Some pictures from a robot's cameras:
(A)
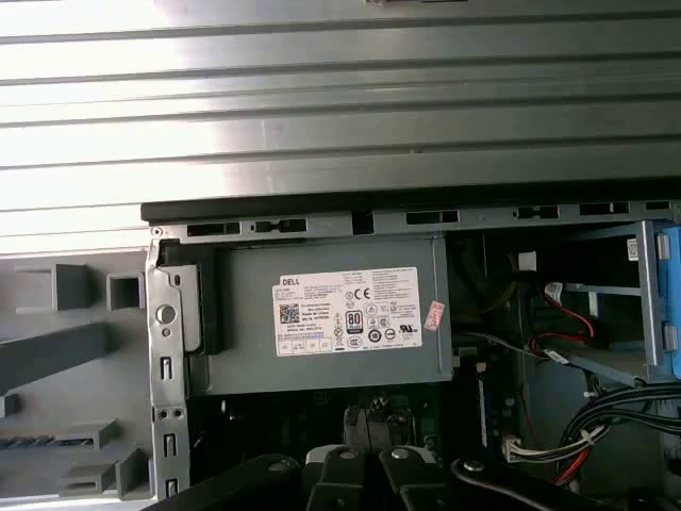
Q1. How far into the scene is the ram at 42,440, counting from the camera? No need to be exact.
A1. 359 mm.

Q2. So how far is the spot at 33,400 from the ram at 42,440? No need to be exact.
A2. 35 mm.

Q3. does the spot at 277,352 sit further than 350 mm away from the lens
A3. No.

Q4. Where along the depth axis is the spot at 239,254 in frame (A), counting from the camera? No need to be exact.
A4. 223 mm.

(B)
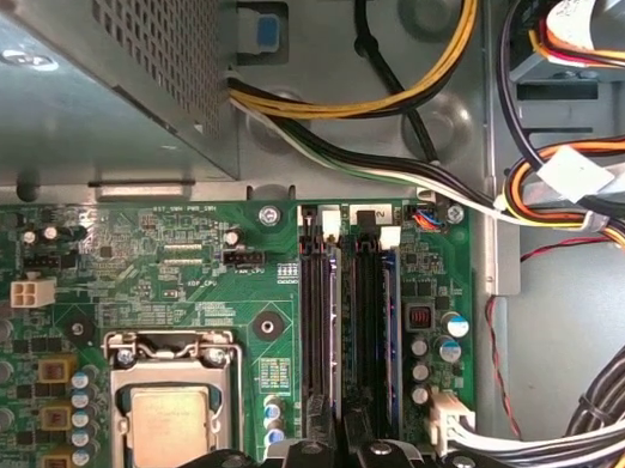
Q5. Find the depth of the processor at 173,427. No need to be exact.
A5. 180 mm.

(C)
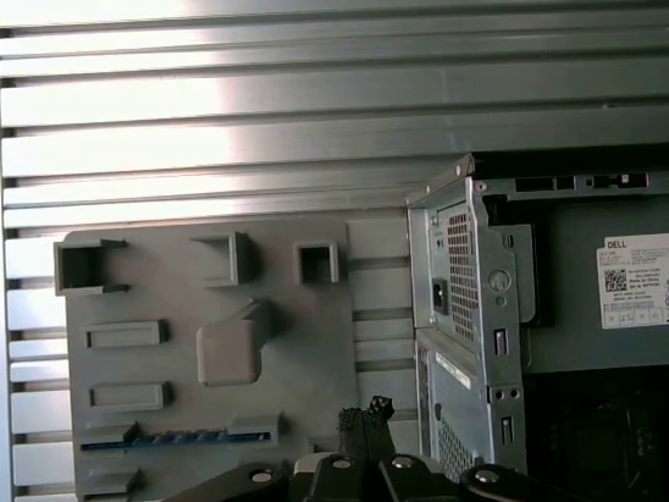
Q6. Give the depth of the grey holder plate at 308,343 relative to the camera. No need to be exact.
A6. 374 mm.

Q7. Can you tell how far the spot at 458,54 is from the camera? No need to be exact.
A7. 384 mm.

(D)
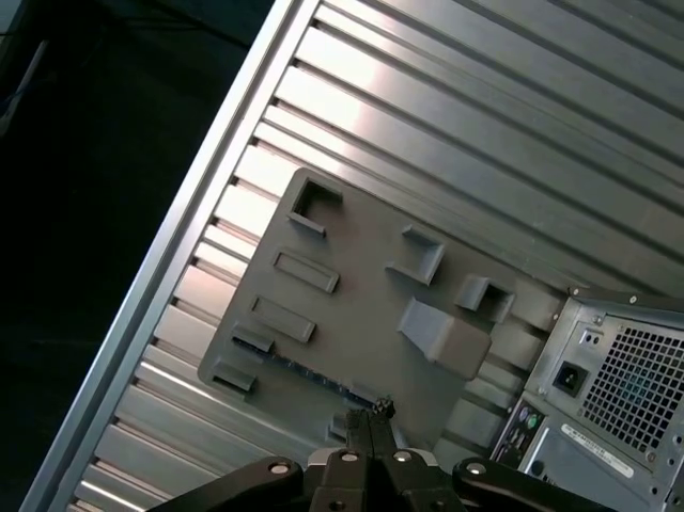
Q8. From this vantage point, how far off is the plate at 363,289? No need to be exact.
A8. 369 mm.

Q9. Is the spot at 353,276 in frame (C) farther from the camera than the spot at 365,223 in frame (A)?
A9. Yes.

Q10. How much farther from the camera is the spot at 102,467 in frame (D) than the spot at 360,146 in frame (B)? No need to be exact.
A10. 180 mm.

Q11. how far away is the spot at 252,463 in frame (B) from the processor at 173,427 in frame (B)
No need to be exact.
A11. 94 mm.

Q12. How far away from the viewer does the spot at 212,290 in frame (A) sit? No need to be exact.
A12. 214 mm.

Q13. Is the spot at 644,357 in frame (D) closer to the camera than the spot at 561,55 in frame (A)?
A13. Yes.

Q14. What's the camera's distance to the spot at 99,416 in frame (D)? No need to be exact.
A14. 373 mm.

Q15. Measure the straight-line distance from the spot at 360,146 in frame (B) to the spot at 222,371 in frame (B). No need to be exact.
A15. 105 mm.

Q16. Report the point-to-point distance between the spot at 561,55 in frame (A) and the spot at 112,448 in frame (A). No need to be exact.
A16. 541 mm.

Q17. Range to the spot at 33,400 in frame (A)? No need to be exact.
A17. 366 mm.

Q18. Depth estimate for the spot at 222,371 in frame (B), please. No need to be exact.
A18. 181 mm.

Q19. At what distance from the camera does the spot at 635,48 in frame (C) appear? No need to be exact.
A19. 387 mm.

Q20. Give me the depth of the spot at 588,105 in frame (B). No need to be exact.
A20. 192 mm.

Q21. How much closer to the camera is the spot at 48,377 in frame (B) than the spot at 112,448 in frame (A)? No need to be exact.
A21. 189 mm.

